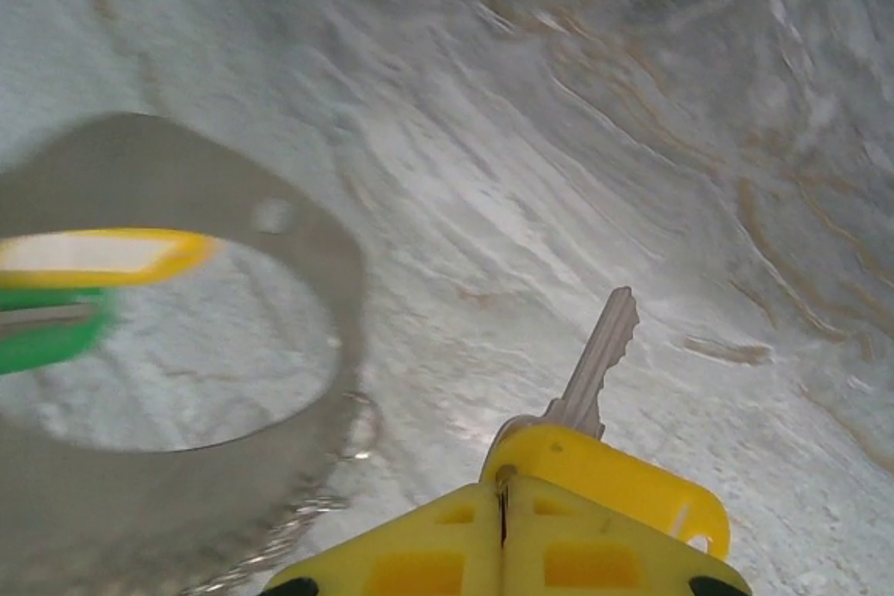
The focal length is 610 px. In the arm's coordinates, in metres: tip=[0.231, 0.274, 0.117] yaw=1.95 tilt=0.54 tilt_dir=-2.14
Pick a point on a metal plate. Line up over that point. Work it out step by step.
Metal plate: pixel (121, 541)
Where the gripper would land: (607, 392)
Offset right in the image ≈ -0.192 m
Offset up in the image ≈ -0.066 m
Image right, in the arm's axes = (cos(yaw), sin(yaw)) = (cos(1.95), sin(1.95)) = (-0.370, 0.929)
Image up, in the arm's axes = (-sin(yaw), cos(yaw)) = (-0.929, -0.370)
Move = offset right × image right + offset up × image up = -0.192 × (-0.370, 0.929) + (-0.066) × (-0.929, -0.370) = (0.132, -0.154) m
Goal = tip + move = (0.231, 0.274) + (0.132, -0.154) = (0.363, 0.120) m
Distance to move = √(0.132² + (-0.154)²) = 0.203 m
Lined up already (within 0.02 m)? 0.203 ≥ 0.02, so no
